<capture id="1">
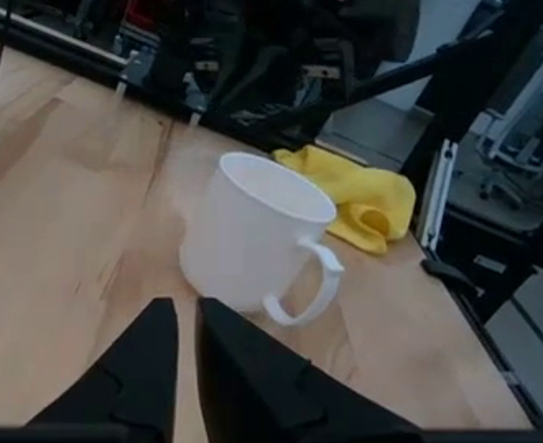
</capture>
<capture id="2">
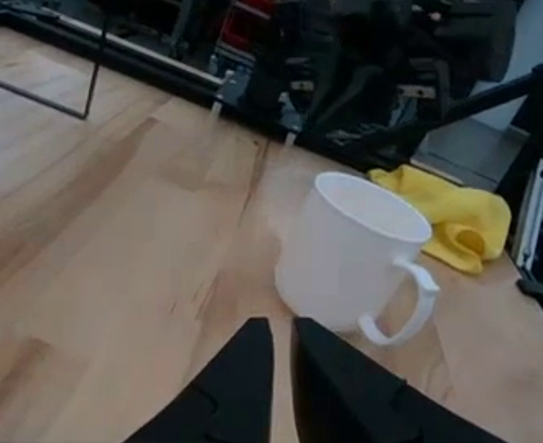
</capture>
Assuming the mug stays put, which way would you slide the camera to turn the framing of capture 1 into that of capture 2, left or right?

left

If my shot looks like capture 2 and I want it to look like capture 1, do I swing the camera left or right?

right

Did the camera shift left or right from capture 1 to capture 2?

left

